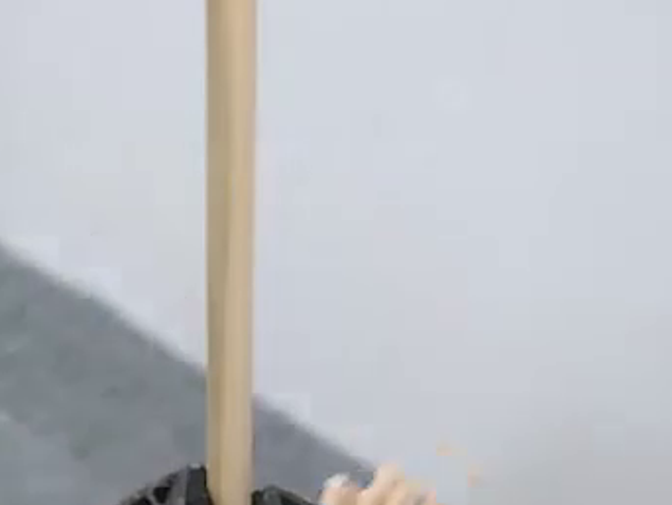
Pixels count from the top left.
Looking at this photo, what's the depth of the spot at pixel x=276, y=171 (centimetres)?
Roughly 40.9 centimetres

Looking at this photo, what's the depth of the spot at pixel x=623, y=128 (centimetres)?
Roughly 33.3 centimetres

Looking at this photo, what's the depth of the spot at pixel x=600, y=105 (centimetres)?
Roughly 33.3 centimetres

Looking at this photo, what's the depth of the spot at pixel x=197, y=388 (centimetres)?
Roughly 47.1 centimetres

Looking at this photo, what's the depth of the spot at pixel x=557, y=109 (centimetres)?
Roughly 34.1 centimetres

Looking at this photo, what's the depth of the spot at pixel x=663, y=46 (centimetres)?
Roughly 31.5 centimetres

